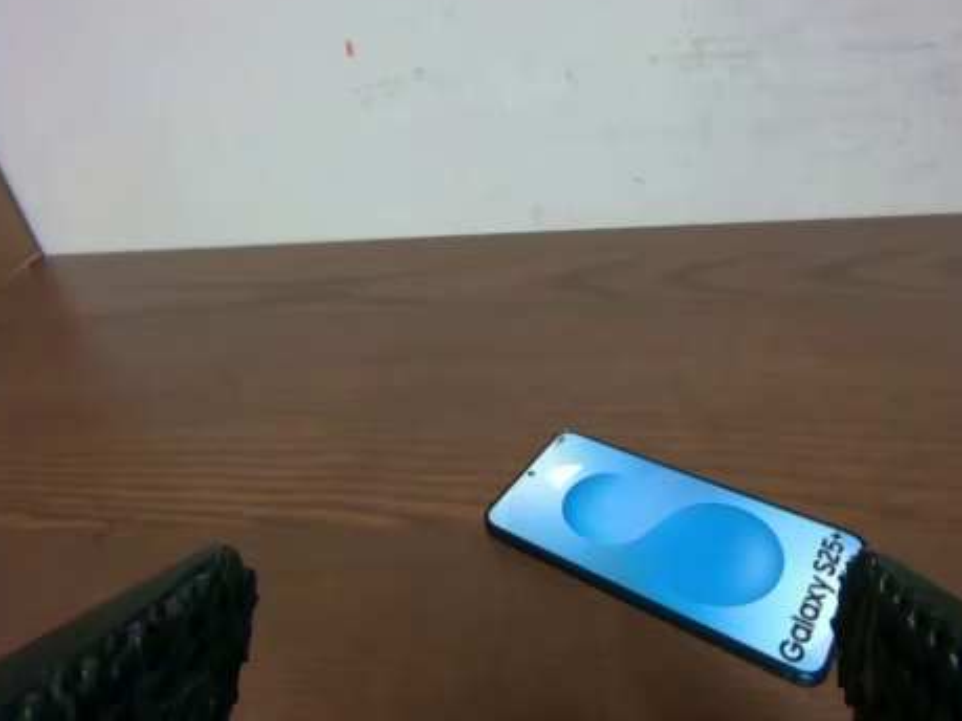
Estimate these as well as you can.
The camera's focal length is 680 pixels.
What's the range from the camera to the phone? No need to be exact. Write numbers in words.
Two hundred eighty-six millimetres

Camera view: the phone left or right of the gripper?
Right

